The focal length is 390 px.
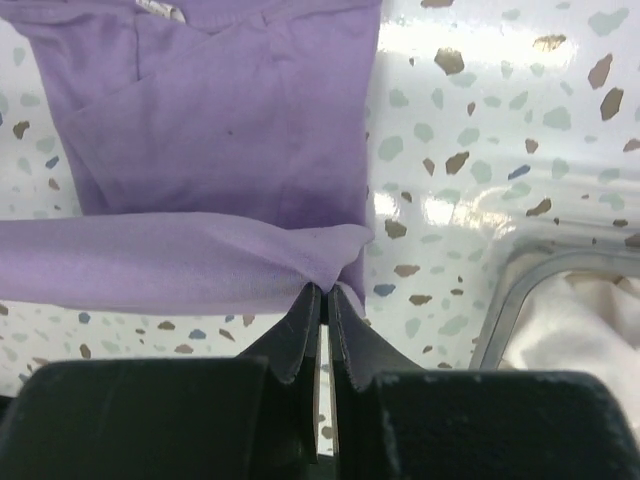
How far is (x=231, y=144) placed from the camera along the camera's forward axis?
30.7cm

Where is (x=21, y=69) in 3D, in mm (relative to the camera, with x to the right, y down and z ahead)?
(-239, -138, 303)

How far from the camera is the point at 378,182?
0.30 m

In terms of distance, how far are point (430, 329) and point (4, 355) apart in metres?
0.47

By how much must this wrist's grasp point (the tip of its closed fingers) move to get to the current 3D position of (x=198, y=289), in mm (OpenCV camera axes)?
(-54, 0, 18)

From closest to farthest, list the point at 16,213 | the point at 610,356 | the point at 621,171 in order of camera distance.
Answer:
the point at 610,356
the point at 621,171
the point at 16,213

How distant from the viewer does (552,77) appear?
261mm

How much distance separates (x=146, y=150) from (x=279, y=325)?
10.70 inches

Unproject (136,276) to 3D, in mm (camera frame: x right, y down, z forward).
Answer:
(-84, 13, 172)

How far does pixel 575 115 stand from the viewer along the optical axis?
0.880ft

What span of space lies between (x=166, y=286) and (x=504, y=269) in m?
0.26

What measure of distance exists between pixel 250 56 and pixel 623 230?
306 mm

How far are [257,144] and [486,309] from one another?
235mm

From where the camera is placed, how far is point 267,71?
0.28m

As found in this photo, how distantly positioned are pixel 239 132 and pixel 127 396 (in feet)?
0.96

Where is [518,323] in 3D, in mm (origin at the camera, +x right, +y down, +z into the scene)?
(136, 55, 280)

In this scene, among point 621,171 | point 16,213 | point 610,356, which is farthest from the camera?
point 16,213

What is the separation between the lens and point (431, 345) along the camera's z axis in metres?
0.36

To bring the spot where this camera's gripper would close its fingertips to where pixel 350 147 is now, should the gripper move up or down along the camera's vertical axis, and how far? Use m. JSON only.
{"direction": "up", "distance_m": 0.092}

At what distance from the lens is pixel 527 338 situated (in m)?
0.28

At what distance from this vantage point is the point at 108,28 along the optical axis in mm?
282

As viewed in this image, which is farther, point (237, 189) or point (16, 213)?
point (16, 213)

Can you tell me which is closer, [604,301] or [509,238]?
[604,301]

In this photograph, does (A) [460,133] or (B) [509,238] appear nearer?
(A) [460,133]

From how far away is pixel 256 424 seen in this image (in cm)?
3.6

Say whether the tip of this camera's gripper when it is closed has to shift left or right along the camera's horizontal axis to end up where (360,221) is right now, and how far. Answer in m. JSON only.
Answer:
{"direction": "right", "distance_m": 0.027}

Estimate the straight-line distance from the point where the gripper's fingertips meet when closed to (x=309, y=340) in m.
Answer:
0.06
